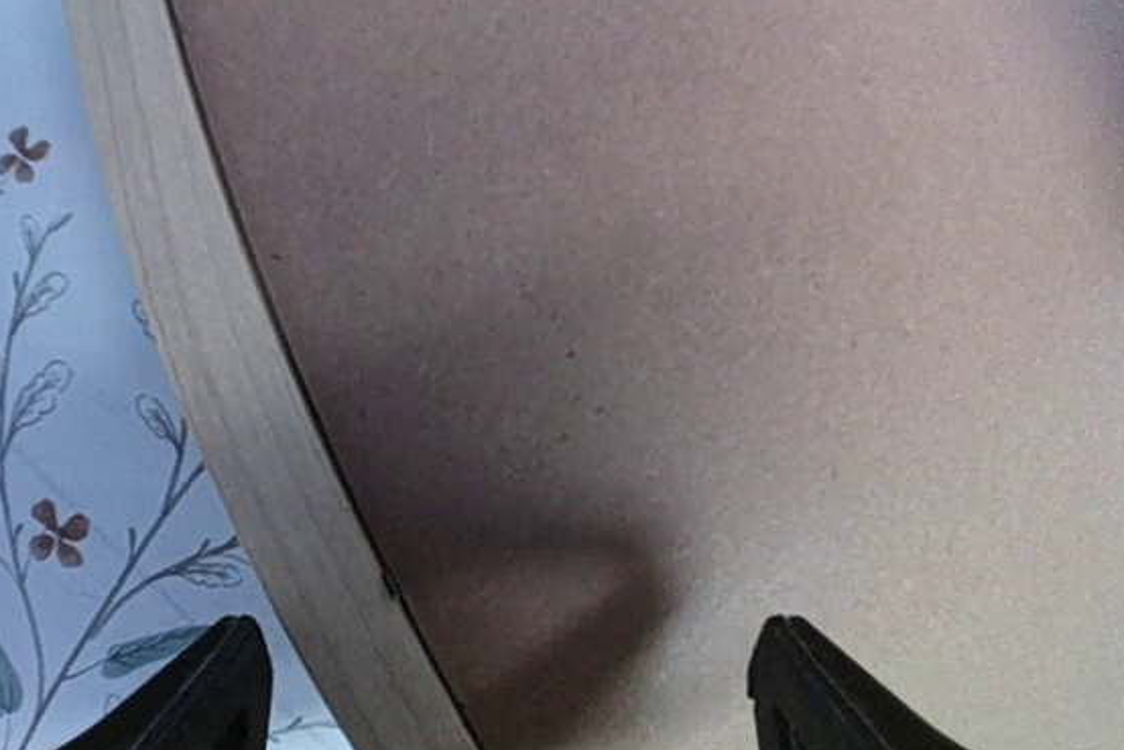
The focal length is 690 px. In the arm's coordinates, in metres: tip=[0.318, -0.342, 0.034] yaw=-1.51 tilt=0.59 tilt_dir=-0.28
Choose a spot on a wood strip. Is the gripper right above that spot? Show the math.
Wood strip: at (356, 639)
Spot straight below the gripper: (497, 634)
Gap right in the image: about -0.023 m
Gap up in the image: about 0.002 m
Image right, in the arm's axes = (cos(yaw), sin(yaw)) = (cos(-1.51), sin(-1.51)) = (0.061, -0.998)
Image up, in the arm's axes = (-sin(yaw), cos(yaw)) = (0.998, 0.061)
Move = gap right * image right + gap up * image up = -0.023 * (0.061, -0.998) + 0.002 * (0.998, 0.061) = (0.001, 0.023) m
Target = tip + move = (0.318, -0.342) + (0.001, 0.023) = (0.319, -0.319) m
Distance to move = sqrt(0.001^2 + 0.023^2) = 0.023 m
Lined up (within 0.02 m)? 0.023 >= 0.02, so no
